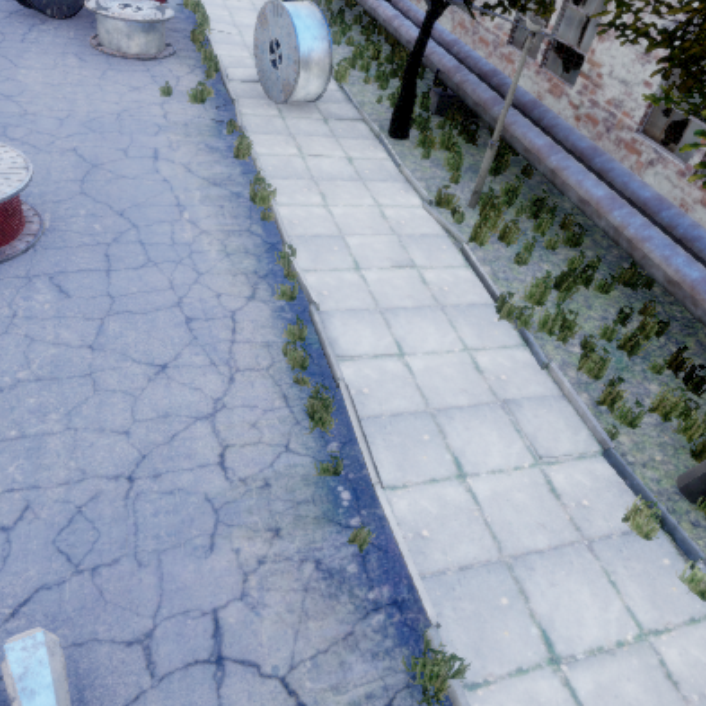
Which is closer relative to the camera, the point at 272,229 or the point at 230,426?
the point at 230,426

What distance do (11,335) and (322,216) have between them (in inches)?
210

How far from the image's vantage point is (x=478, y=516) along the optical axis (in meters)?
6.08

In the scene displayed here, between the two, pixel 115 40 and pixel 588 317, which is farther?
pixel 115 40

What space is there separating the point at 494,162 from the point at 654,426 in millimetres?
7218

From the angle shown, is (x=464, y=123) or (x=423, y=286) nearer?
(x=423, y=286)

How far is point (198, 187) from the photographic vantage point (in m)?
10.2

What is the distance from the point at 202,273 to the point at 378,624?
540 cm

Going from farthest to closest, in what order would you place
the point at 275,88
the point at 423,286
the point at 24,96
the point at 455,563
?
the point at 275,88, the point at 24,96, the point at 423,286, the point at 455,563

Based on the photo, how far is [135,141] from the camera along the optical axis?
11048 mm

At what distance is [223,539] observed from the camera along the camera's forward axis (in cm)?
538

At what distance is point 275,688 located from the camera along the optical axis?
14.9 ft

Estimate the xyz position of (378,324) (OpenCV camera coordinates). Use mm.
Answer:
(358, -405, 8172)

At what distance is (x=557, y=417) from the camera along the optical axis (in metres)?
7.38

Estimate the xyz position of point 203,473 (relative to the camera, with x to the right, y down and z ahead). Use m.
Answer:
(-1.53, 1.24, 5.88)

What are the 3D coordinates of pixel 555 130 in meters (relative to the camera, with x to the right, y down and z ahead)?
(4.30, -4.72, 12.27)

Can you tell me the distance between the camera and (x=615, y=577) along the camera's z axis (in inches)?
229

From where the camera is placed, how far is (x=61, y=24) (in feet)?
49.9

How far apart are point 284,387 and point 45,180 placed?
5870 millimetres

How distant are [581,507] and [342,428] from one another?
2.82 meters

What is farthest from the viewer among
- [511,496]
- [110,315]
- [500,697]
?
[110,315]

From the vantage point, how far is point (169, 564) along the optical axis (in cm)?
511

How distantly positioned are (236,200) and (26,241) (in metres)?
3.41
